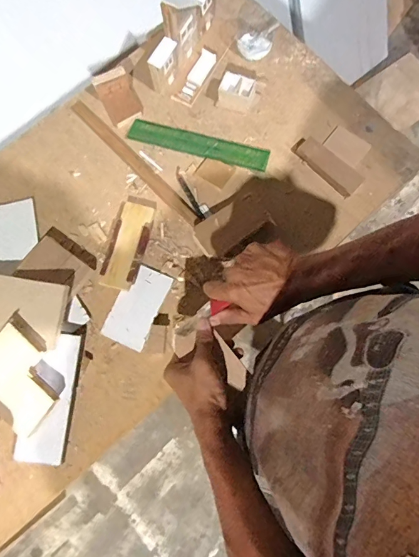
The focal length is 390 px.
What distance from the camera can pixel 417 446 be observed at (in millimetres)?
229

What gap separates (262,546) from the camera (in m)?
0.365

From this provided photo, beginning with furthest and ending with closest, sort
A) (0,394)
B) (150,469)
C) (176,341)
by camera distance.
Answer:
(150,469) → (0,394) → (176,341)

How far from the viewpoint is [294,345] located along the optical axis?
1.327 ft

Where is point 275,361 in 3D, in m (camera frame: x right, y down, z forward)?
(0.071, 0.089, 0.416)

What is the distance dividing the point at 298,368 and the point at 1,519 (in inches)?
20.12

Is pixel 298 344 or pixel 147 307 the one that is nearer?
pixel 298 344

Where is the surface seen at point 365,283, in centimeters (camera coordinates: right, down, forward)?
(18.1, 0.6, 45.0)

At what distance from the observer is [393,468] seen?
229mm

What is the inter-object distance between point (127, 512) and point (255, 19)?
1.438 m

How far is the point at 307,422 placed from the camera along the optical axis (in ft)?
1.029

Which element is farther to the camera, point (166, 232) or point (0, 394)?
point (166, 232)

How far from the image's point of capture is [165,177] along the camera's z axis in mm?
688

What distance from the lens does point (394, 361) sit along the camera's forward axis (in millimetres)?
284

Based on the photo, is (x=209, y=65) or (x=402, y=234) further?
(x=209, y=65)

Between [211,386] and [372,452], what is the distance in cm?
24.3

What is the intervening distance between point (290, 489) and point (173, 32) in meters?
0.695

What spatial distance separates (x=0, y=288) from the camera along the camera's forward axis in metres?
0.613

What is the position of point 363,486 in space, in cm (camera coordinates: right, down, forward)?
(9.2, 12.4, 23.3)

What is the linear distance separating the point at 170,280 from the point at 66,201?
238 mm

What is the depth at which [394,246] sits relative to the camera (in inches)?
16.28

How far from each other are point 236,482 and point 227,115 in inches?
23.62

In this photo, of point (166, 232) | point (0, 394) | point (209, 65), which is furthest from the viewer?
point (209, 65)
